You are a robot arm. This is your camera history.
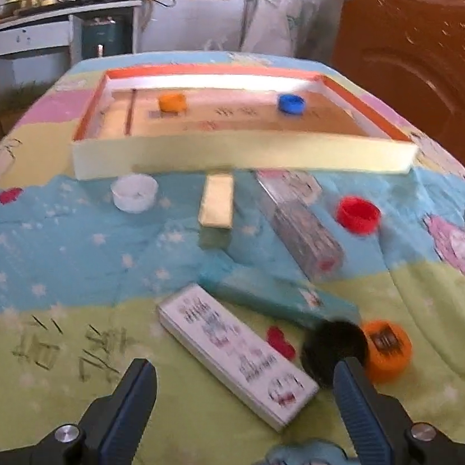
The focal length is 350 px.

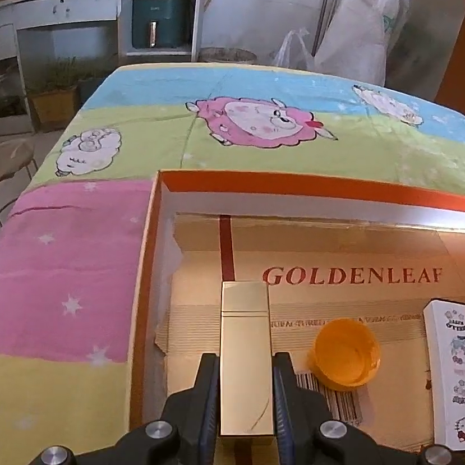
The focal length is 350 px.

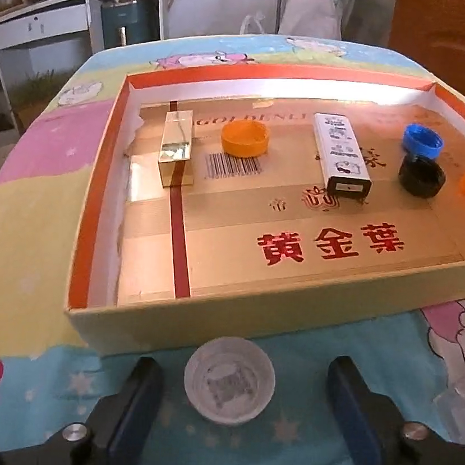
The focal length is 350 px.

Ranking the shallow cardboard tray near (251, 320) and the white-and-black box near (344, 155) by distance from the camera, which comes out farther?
white-and-black box
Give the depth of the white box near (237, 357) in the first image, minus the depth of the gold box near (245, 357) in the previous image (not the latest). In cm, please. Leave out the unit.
2.5
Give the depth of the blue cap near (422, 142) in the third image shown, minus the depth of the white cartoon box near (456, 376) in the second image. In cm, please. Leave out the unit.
8.7
